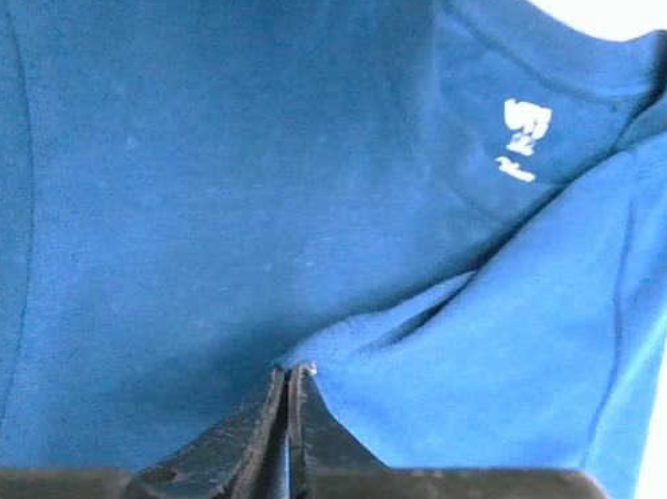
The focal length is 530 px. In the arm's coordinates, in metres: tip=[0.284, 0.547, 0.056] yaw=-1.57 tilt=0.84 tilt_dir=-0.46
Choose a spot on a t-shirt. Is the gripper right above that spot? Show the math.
T-shirt: pixel (141, 201)
Spot straight below the gripper: (247, 356)
Error right in the image ≈ -0.033 m
Error up in the image ≈ 0.050 m
Image right, in the arm's axes = (cos(yaw), sin(yaw)) = (cos(-1.57), sin(-1.57)) = (0.001, -1.000)
Image up, in the arm's axes = (-sin(yaw), cos(yaw)) = (1.000, 0.001)
Move = error right · image right + error up · image up = -0.033 · (0.001, -1.000) + 0.050 · (1.000, 0.001) = (0.050, 0.033) m
New position = tip + move = (0.284, 0.547) + (0.050, 0.033) = (0.334, 0.580) m
Distance to move = √(0.050² + 0.033²) = 0.060 m
Lined up (within 0.02 m)? 0.060 ≥ 0.02, so no
